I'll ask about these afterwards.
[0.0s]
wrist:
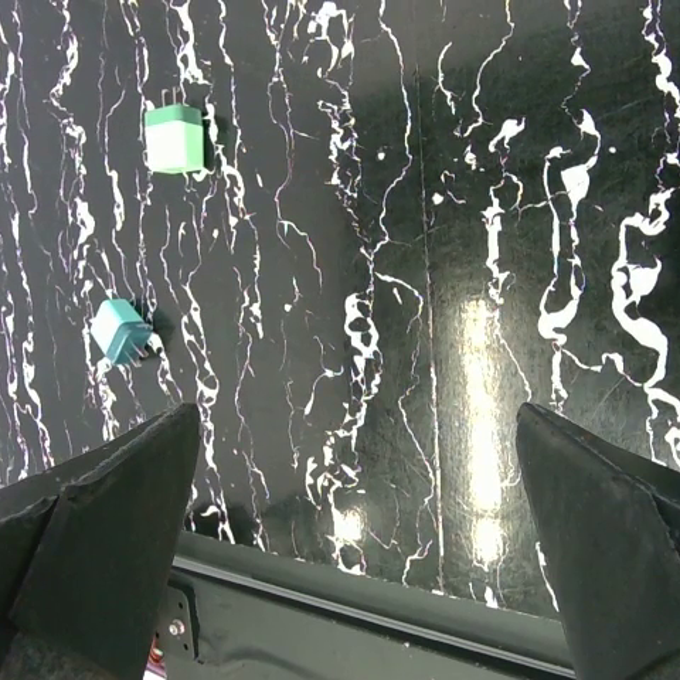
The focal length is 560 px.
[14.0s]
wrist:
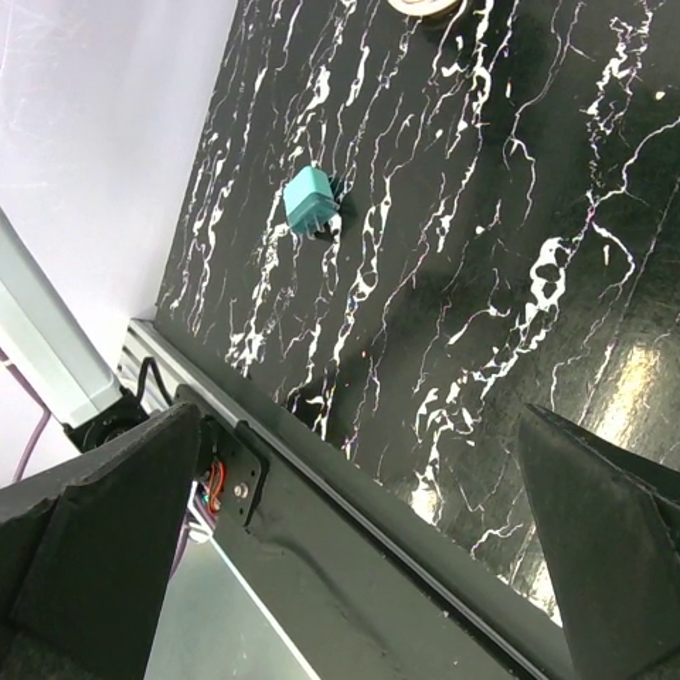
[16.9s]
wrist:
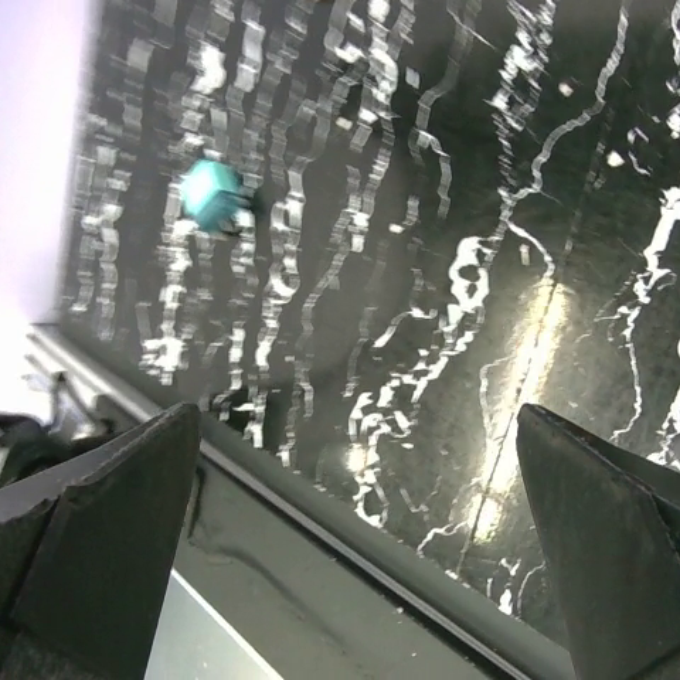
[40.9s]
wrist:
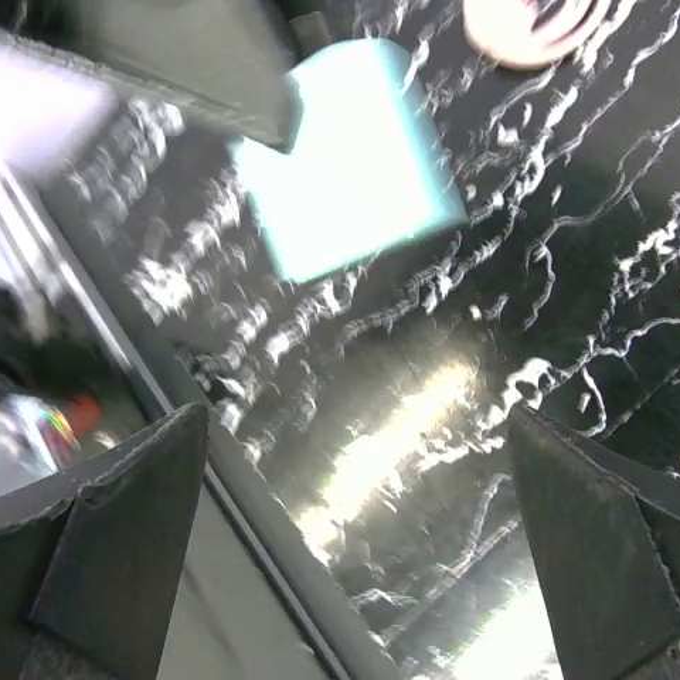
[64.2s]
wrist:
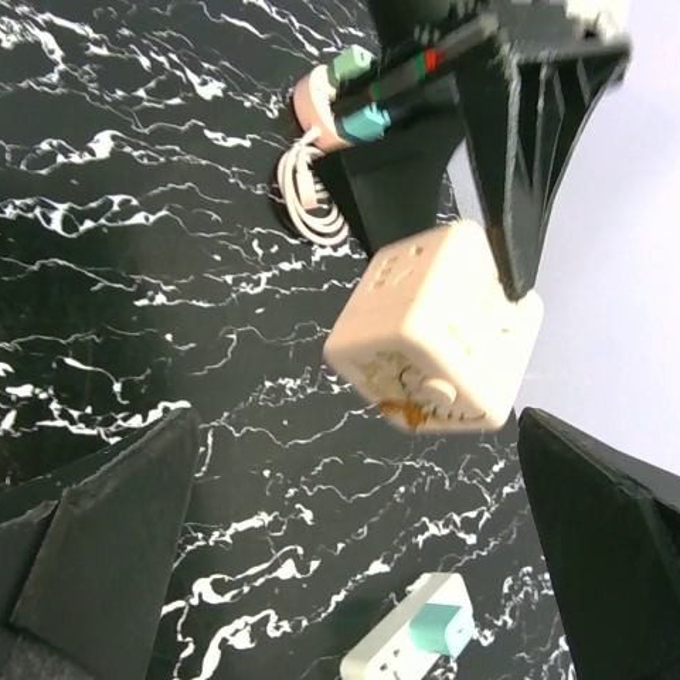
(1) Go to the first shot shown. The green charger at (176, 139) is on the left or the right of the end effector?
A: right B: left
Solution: B
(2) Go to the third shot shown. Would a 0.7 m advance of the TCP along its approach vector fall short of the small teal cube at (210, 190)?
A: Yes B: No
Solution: B
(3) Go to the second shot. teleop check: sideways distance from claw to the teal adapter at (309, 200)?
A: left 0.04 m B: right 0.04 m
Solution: A
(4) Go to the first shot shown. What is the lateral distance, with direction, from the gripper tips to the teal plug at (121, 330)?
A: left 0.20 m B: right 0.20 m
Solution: A
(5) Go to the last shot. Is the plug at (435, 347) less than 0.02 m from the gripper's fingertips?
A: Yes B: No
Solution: B
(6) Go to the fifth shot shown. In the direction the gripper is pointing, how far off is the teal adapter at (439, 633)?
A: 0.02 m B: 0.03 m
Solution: B
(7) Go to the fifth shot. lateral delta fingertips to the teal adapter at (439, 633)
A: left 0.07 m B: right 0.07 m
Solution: B
